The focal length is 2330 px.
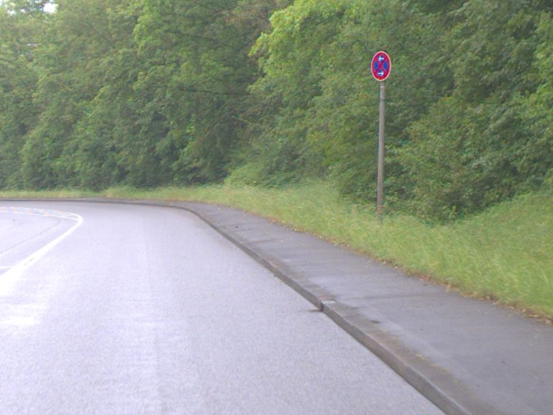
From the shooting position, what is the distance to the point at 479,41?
43.8m

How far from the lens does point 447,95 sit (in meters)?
46.4

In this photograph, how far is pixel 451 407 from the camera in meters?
14.1

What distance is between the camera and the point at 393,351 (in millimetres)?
17684

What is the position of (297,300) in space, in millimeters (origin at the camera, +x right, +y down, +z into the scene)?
(227, 977, 24839)

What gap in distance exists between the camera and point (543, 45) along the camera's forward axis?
1541 inches

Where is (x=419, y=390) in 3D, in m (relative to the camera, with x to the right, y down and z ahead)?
(0.91, 1.16, 14.97)

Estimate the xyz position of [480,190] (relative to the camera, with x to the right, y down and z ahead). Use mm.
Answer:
(3670, -300, 42246)

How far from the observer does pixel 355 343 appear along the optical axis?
1878 centimetres

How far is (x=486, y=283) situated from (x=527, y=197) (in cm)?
1851

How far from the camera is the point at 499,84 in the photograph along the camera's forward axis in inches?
1723

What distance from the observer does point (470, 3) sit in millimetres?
45566

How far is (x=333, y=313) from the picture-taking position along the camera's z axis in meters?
22.3
